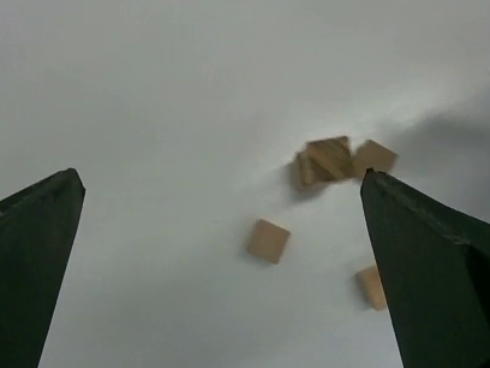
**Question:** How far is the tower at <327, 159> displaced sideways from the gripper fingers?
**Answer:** right: 7.2 cm

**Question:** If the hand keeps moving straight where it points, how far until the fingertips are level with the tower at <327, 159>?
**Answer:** 12.2 cm

